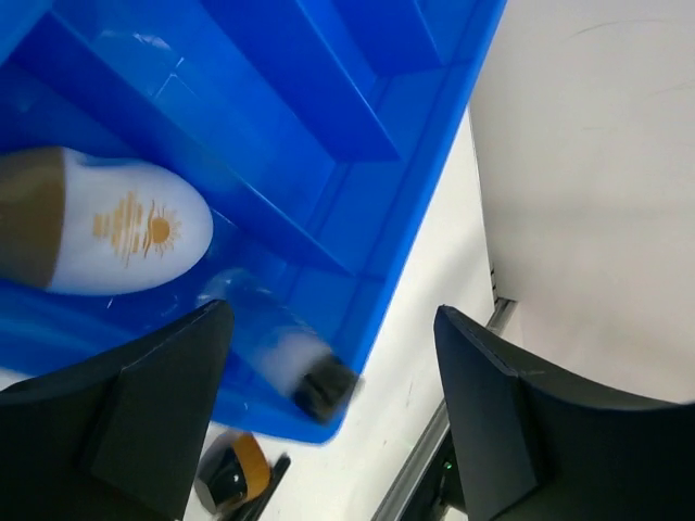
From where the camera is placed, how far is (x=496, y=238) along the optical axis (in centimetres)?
62.6

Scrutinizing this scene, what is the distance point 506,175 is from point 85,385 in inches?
22.20

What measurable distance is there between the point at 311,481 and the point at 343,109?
28.3 centimetres

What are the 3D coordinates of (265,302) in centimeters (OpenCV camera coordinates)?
(-4.2, 1.9, 21.7)

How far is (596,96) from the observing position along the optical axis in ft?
1.464

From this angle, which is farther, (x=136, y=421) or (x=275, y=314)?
(x=275, y=314)

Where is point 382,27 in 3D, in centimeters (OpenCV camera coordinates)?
(2.4, -15.9, 28.5)

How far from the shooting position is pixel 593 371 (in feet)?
2.214

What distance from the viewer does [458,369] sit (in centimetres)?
11.6

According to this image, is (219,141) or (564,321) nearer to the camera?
(219,141)

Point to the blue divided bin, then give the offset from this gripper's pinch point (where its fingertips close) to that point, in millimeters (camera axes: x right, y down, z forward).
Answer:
[358, 98], offset (12, -107, 82)

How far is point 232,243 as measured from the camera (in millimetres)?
247

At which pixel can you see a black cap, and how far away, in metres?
[326, 389], 0.193 metres

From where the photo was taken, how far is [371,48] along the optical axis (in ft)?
0.994

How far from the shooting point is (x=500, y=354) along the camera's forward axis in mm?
96

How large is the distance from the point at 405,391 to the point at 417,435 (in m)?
0.077

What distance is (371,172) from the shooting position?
0.912 feet

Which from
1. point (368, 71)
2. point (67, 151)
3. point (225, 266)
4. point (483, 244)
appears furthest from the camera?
point (483, 244)

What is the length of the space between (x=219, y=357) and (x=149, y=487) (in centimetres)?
5.2
